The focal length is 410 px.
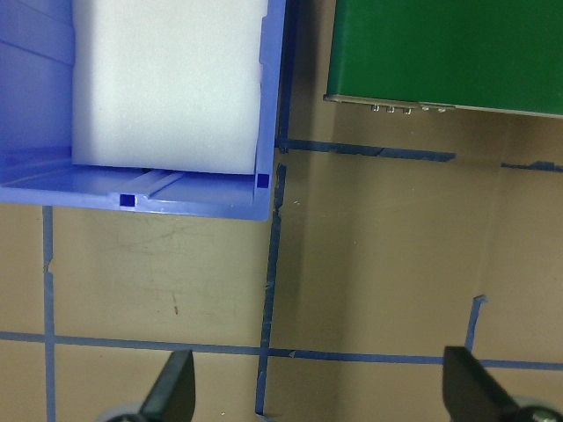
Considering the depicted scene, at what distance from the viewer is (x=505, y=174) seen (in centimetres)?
43.5

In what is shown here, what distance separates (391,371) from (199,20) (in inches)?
16.89

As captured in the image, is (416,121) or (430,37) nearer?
(430,37)

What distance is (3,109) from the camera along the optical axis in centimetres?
28.6

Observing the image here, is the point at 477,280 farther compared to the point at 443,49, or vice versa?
the point at 477,280

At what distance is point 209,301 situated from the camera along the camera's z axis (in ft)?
1.490

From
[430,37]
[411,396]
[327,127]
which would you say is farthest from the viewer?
[411,396]

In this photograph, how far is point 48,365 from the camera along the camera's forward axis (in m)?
0.464

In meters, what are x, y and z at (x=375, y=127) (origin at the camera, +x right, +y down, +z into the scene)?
(0.093, -0.086, 0.421)

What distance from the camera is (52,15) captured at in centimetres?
33.2

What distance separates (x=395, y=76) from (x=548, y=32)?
137mm

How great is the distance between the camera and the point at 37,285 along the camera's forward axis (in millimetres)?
444

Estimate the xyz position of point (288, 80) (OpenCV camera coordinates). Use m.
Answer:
(0.003, -0.132, 0.408)

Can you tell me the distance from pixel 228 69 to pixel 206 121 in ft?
0.173

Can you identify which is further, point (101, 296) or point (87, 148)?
point (101, 296)

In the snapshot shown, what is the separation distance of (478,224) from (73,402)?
1.658 ft

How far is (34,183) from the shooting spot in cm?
30.8

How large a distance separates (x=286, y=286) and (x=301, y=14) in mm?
282

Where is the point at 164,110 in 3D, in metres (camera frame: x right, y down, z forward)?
(-0.113, -0.095, 0.382)

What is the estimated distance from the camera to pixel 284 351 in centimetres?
46.9

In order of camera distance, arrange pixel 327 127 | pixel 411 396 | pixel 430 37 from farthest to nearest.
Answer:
pixel 411 396, pixel 327 127, pixel 430 37

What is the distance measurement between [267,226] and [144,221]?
0.131m

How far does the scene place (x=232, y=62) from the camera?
0.377m
